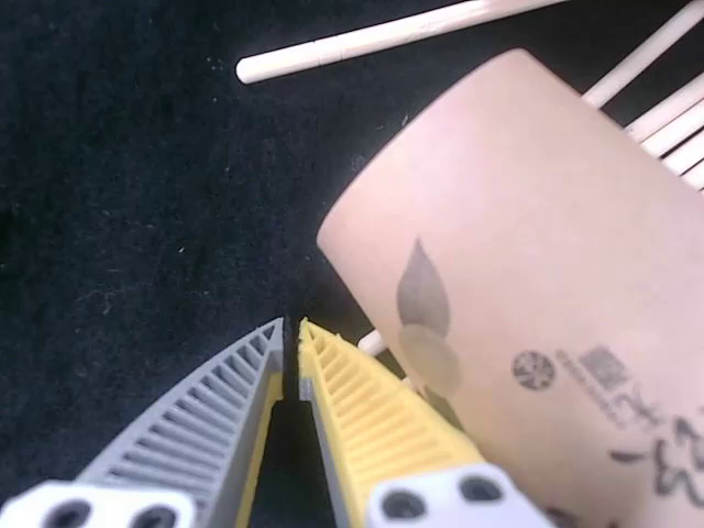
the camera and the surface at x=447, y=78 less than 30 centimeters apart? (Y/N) Y
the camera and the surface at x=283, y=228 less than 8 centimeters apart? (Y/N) N
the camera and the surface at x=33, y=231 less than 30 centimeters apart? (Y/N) Y
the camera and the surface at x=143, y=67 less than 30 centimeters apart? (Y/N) Y
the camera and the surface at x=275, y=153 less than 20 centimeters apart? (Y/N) Y
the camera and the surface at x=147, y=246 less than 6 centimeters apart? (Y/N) N
